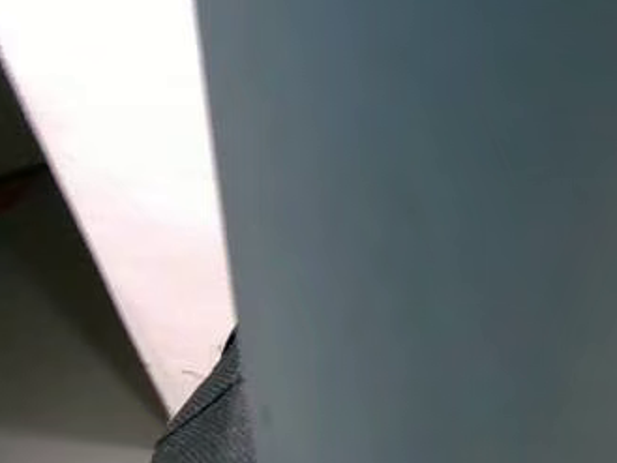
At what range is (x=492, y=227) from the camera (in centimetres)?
5.4

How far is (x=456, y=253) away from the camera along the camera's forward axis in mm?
55

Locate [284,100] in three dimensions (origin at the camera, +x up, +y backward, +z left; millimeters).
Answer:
(10, -59, 2)

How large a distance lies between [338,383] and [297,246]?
0.038 feet

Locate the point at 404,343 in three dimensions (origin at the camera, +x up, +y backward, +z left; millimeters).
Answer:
(-9, -58, -7)

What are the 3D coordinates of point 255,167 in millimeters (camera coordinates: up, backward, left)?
(5, -63, 4)

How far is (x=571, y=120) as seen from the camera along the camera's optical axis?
5.0 cm

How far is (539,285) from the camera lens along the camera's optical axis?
2.15 inches

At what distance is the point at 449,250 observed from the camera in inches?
2.19

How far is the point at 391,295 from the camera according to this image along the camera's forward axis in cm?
5.8

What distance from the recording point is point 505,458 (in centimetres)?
5.9

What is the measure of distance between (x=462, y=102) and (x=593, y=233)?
13 millimetres

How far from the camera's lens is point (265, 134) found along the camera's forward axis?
6.2cm

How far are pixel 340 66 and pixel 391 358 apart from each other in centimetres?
2.3

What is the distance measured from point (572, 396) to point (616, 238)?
13mm

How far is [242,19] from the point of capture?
2.38 inches

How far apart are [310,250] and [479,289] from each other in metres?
0.014
